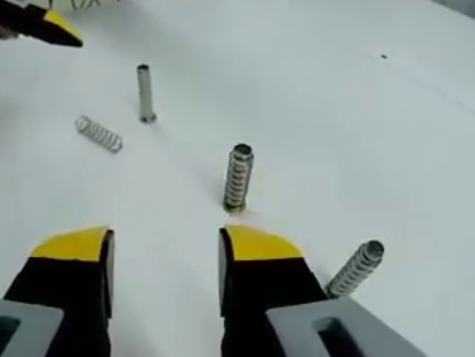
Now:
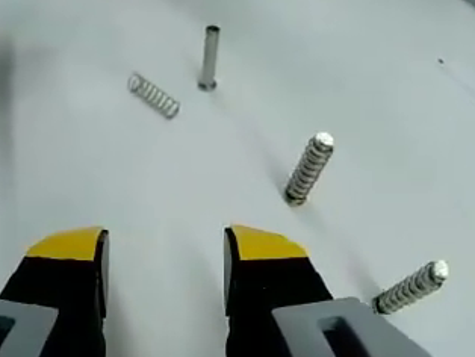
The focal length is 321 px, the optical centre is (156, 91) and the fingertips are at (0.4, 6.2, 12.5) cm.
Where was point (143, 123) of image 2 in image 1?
[91, 160]
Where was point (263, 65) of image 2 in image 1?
[201, 93]
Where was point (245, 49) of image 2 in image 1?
[184, 80]
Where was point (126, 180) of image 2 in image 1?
[79, 211]
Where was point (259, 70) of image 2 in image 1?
[196, 98]
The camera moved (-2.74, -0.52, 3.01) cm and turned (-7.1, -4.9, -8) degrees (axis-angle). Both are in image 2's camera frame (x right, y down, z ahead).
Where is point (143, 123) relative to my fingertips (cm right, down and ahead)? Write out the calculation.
In image 1: (91, 160)
Lens distortion: small
With the camera's turn undone = (91, 160) rotated by (7.1, 4.9, 8) degrees = (114, 111)
Disparity in x = 114 − 143 = -29 px
Pixels from centre = 114 − 156 = -42 px
Depth = (focal length × move right − pixels from centre × move ahead) ÷ disparity = (321 × (-2.74) − (-42) × 3.01) ÷ (-29) = (-879.54 − (-126.42)) ÷ (-29) = -753.12 ÷ (-29) = 26.0 cm
Right of the camera = (x − centre x) × depth ÷ focal length = (143 − 156) × 26.0 ÷ 321 = -1.1 cm
Down from the camera = (y − centre y) × depth ÷ focal length = (123 − 91) × 26.0 ÷ 321 = 2.6 cm
Offset = (right, down, depth) − fingertips = (-1.1, 2.6, 26.0) − (0.4, 6.2, 12.5) = (-1.5, -3.6, 13.5) cm
Between the fingers? no
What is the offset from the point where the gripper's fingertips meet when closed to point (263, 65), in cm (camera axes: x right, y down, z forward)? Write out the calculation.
In image 1: (201, 93)
Lens distortion: too large to triangulate
Estimated depth ≈ 31.5 cm
Right of the camera ≈ 11.1 cm
Down from the camera ≈ -2.6 cm
Offset = (right, down, depth) − fingertips = (11.1, -2.6, 31.5) − (0.4, 6.2, 12.5) = (10.7, -8.8, 19.0) cm
Between the fingers? no
